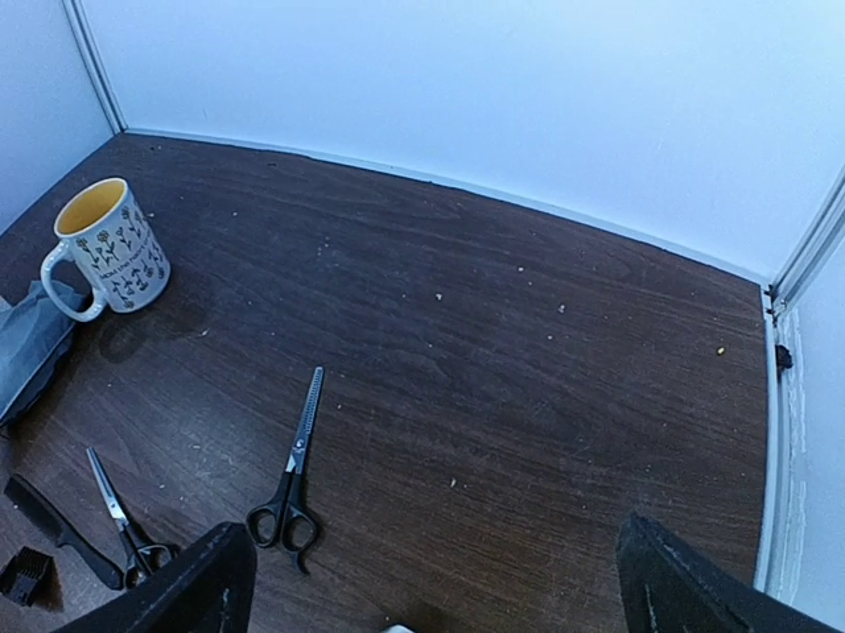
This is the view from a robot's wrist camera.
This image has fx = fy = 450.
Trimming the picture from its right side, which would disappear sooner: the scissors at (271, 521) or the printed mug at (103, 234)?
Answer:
the scissors
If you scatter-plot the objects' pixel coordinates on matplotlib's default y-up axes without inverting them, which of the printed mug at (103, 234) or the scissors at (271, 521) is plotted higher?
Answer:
the scissors
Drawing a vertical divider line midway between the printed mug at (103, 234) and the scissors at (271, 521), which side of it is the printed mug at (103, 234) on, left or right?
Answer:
left
